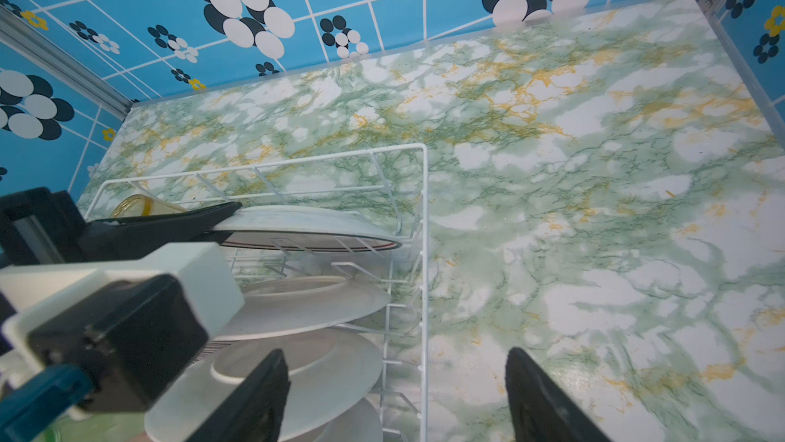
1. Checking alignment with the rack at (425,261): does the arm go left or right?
right
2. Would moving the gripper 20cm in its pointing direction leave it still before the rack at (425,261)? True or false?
False.
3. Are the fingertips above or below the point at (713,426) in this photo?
Above.
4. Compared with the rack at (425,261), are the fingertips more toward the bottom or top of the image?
Bottom.
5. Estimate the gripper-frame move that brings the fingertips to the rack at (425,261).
2.6cm right, 5.6cm down, 12.0cm forward.
